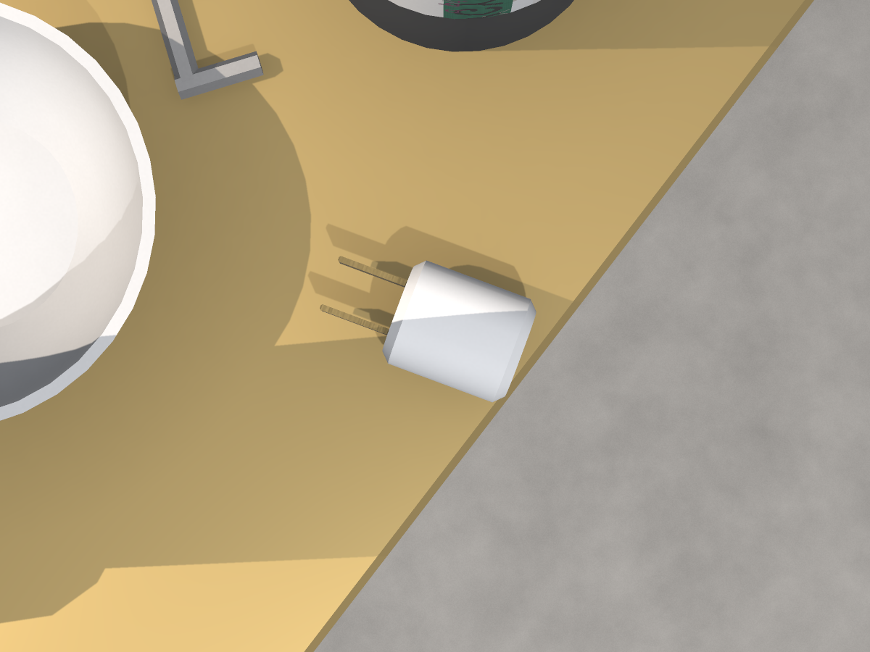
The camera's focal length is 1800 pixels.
**Work out how far the plug at (452, 329) is from the surface at (278, 100).
A: 27.7cm
B: 4.0cm
C: 7.7cm
D: 14.6cm**
C

**The surface at (430, 185) or the surface at (824, 257): which one is farther away from the camera?
A: the surface at (430, 185)
B: the surface at (824, 257)**
B

**Give the 3D distance separating the surface at (63, 48) and the surface at (205, 481).
A: 11.3cm
B: 6.0cm**
A

**Please tell me the depth of the surface at (63, 48) as seen from the camera.
A: 169.3cm
B: 84.6cm
C: 42.2cm
D: 21.1cm**
C

